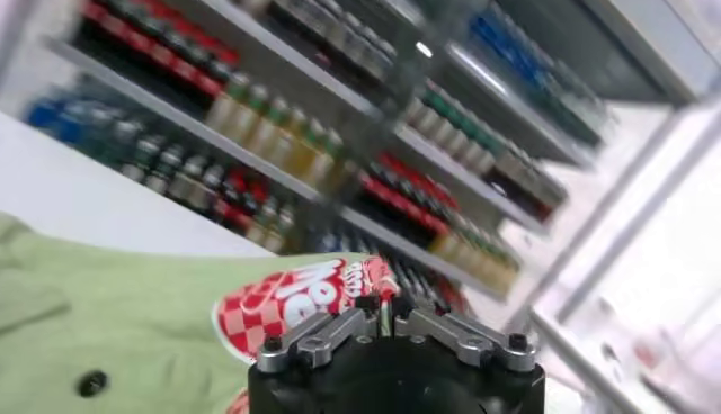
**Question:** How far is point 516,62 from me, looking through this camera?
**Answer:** Roughly 1386 mm.

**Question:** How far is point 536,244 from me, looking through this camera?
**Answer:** Roughly 1664 mm.

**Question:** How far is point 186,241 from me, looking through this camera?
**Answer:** Roughly 408 mm.

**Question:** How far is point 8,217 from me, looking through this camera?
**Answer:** Roughly 283 mm.

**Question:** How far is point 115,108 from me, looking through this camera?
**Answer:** Roughly 1219 mm.

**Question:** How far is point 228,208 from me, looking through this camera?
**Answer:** Roughly 1274 mm.

